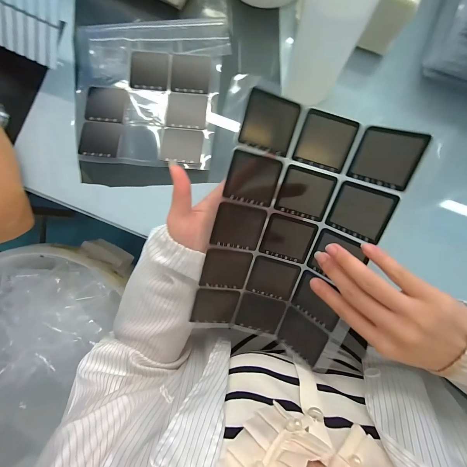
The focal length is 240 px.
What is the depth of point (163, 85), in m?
0.34
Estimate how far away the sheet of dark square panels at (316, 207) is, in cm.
25.4
